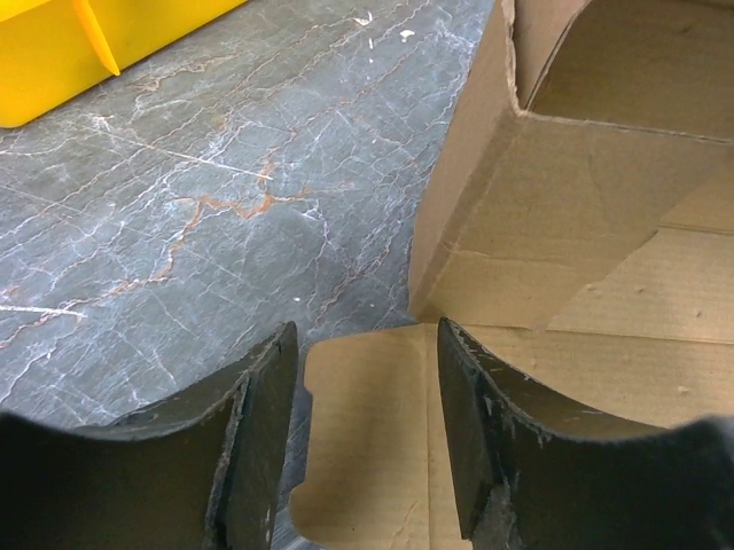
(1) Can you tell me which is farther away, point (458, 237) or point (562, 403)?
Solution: point (458, 237)
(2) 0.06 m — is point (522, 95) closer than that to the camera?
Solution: no
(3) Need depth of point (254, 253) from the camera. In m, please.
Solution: 0.179
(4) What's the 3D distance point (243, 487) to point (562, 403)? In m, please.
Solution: 0.064
